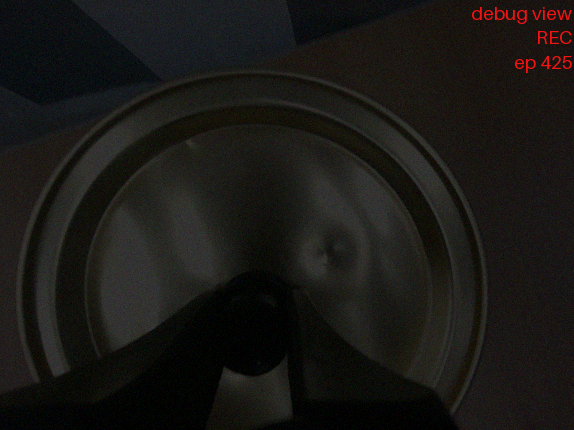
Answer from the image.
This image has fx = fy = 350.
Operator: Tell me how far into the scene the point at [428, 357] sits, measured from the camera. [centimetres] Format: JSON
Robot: {"answer_cm": 14.5}
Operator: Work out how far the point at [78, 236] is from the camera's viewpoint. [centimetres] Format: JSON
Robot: {"answer_cm": 14.7}
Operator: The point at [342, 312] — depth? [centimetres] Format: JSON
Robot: {"answer_cm": 15.7}
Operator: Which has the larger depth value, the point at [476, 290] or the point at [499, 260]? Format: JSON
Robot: {"answer": "point at [499, 260]"}
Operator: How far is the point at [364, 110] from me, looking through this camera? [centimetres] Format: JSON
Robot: {"answer_cm": 14.7}
